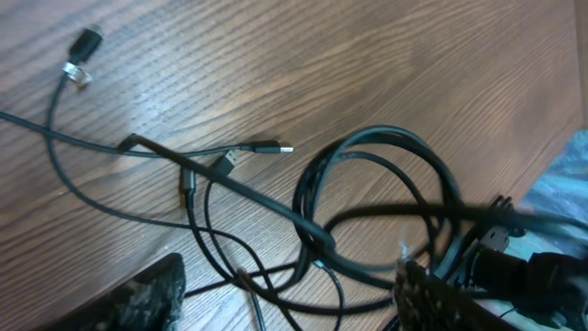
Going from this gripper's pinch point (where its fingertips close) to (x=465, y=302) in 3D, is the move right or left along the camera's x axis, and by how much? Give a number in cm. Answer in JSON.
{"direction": "right", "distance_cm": 3.9}

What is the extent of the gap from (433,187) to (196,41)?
373 mm

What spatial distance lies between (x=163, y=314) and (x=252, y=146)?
0.211 meters

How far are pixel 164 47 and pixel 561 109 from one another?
81.9 cm

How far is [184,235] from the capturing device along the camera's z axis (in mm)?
263

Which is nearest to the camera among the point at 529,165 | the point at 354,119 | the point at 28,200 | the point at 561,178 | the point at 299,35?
the point at 28,200

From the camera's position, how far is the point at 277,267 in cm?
31.6

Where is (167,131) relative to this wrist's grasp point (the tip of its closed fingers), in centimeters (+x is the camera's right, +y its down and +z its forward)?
(-10.5, -6.3, 15.2)

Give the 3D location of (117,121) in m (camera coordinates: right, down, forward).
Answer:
(-0.136, -0.034, 0.227)

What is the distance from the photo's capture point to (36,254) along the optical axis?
0.210 metres

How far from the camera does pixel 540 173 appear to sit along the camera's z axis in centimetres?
63.8

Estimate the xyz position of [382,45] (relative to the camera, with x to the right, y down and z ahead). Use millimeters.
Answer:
(106, -146, 361)

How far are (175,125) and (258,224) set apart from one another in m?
0.123

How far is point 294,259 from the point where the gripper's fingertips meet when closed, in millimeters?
242

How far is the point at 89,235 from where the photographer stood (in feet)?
0.741

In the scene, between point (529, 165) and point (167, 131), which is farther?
point (529, 165)

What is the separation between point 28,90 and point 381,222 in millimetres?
373

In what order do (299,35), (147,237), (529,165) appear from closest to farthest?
(147,237) < (299,35) < (529,165)

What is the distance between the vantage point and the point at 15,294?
207 millimetres

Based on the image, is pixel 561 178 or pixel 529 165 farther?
pixel 561 178

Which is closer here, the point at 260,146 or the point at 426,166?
the point at 260,146

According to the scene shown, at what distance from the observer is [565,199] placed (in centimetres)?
88.0

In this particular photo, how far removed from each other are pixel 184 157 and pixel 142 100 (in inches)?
2.15

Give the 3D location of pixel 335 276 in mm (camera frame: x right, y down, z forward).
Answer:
(49, 133, 361)

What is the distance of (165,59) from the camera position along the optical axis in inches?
9.47

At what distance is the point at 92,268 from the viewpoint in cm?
22.9

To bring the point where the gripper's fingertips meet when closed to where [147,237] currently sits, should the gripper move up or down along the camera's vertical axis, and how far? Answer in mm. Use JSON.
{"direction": "down", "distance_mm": 26}
